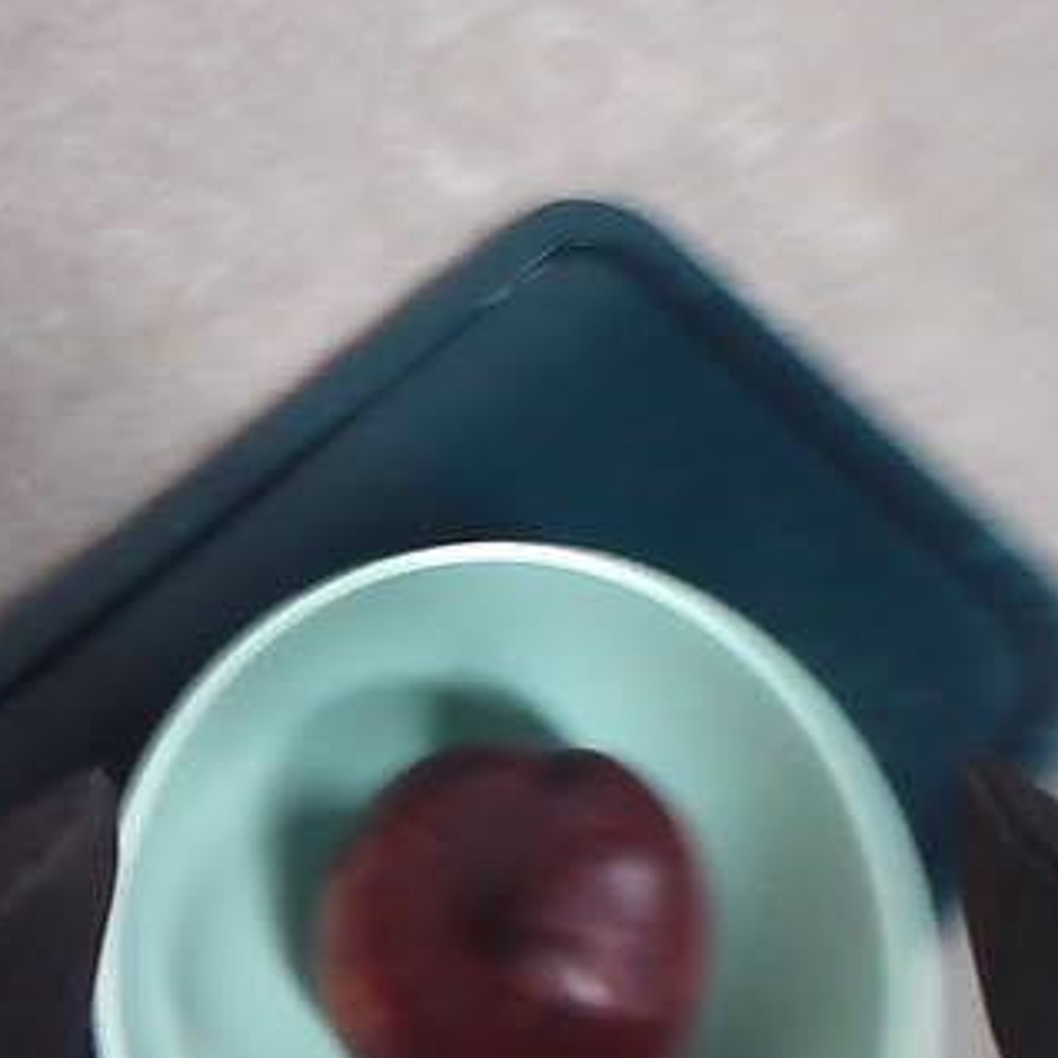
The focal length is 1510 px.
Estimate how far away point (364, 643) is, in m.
0.257
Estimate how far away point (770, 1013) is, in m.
0.256
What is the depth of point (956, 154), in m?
0.387
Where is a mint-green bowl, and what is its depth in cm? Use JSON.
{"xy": [813, 796], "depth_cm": 25.3}
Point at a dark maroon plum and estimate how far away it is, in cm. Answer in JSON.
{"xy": [517, 936], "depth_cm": 22.7}
